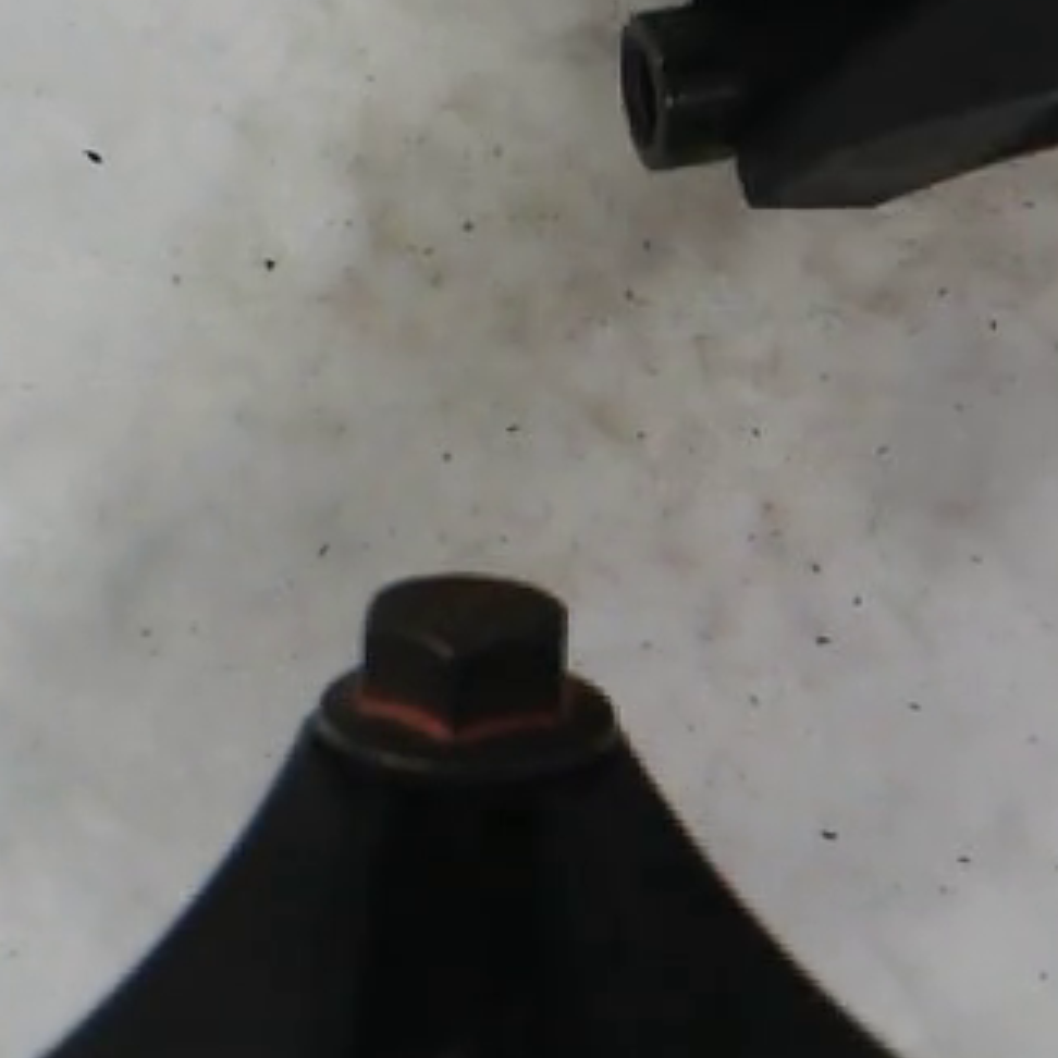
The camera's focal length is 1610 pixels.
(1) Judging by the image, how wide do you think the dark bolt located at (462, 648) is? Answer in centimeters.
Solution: 1.3 centimeters.
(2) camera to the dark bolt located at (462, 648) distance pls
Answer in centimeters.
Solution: 10.2 centimeters.
